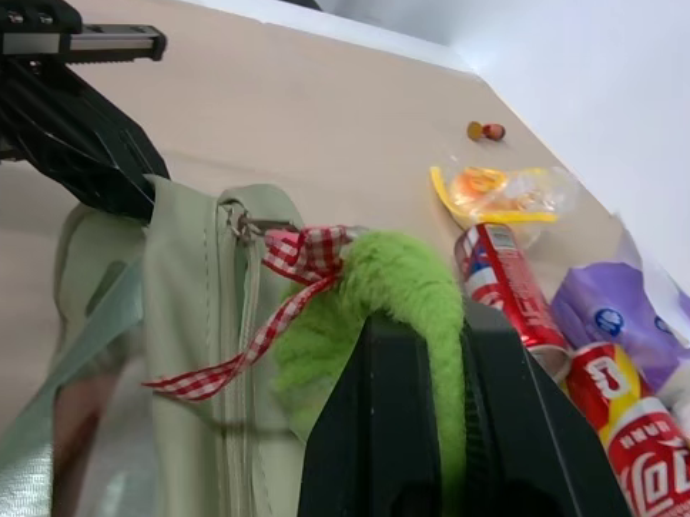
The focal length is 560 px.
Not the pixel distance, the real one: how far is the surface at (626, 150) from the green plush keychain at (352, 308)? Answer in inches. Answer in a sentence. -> The real-world distance between the surface at (626, 150) and the green plush keychain at (352, 308) is approximately 27.9 in.
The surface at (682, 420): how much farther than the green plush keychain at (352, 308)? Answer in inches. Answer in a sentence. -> The surface at (682, 420) is more remote from the camera than the green plush keychain at (352, 308) by 10.7 in.
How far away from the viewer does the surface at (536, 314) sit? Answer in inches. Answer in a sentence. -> The distance from the camera to the surface at (536, 314) is 15.5 in.
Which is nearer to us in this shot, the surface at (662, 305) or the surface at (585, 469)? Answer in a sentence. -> In the comparison between the surface at (662, 305) and the surface at (585, 469), the closer to the camera is the surface at (585, 469).
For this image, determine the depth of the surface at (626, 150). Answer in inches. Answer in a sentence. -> The distance between the camera and the surface at (626, 150) comes out to 27.2 in.
